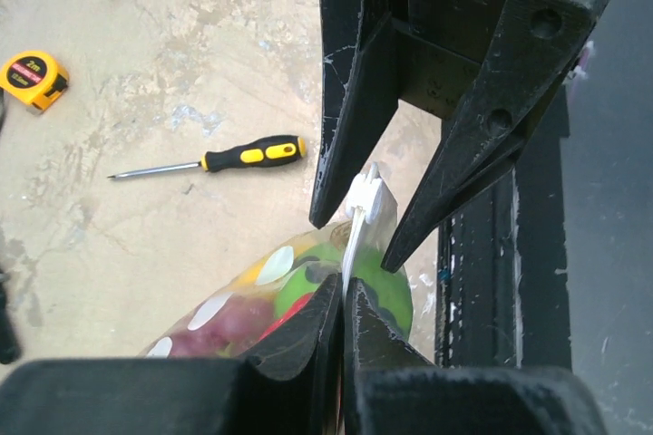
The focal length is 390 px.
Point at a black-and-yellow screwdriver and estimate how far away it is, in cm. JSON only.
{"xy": [274, 151], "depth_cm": 38.2}
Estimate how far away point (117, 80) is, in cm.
43.3
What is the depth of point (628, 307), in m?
0.366
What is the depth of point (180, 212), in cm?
39.1
